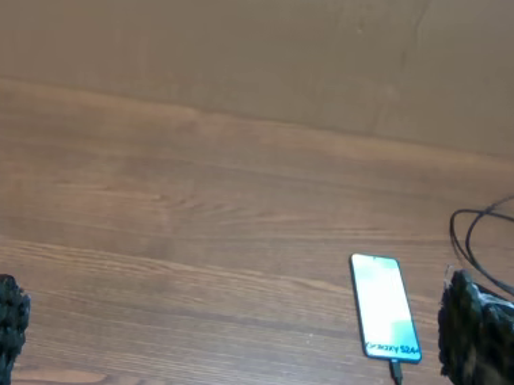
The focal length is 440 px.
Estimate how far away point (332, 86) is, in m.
0.87
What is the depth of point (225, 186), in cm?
75.8
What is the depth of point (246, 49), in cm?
83.4
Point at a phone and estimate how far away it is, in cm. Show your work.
Location: (389, 335)
Edge pixels: (375, 257), (394, 360)
Size in pixels = sqrt((394 - 375)^2 + (360 - 257)^2) = 105 px
True size ≈ 15.2 cm
Distance = focal length * true size / size in pixels = 440 * 15.2 / 105 = 63.7 cm
